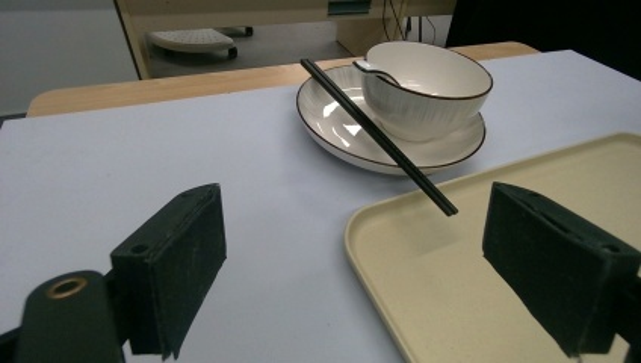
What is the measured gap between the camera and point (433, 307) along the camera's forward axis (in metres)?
0.201

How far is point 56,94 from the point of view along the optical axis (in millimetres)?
375

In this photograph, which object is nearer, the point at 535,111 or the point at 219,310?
the point at 219,310

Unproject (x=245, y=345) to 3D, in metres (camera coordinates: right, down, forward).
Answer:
(-0.041, 0.090, 0.179)

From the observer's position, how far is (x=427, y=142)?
0.308 metres

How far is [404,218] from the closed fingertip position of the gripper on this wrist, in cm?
15.0

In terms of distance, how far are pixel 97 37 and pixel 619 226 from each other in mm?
1398

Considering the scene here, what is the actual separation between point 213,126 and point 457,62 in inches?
9.77

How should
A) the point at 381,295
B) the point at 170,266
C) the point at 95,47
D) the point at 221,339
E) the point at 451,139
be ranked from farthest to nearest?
1. the point at 95,47
2. the point at 451,139
3. the point at 381,295
4. the point at 221,339
5. the point at 170,266

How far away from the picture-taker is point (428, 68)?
13.24 inches

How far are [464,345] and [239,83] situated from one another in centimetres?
37.8

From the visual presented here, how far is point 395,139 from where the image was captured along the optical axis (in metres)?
0.316

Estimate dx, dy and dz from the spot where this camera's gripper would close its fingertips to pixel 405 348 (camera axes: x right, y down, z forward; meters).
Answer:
(0.036, 0.082, 0.061)

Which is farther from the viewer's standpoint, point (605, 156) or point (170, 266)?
point (605, 156)

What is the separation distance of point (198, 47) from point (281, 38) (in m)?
0.578

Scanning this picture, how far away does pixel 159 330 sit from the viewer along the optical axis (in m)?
0.064

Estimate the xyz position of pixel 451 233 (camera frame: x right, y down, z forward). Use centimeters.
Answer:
(9.7, 3.9, 24.5)

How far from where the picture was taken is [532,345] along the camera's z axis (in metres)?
0.190

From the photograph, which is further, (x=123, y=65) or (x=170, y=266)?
(x=123, y=65)

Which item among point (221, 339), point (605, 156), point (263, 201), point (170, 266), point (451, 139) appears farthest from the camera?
point (605, 156)

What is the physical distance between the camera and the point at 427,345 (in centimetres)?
18.5

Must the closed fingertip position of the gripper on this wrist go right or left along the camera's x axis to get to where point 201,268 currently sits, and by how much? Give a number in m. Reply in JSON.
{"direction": "left", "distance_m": 0.039}

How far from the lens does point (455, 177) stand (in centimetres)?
29.5

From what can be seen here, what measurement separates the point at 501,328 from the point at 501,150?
19.8 cm

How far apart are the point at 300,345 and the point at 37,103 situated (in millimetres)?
394

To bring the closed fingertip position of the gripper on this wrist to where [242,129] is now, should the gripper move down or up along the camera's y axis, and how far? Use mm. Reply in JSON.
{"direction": "up", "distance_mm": 59}

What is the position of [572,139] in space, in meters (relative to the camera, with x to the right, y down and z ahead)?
(0.278, -0.046, 0.360)
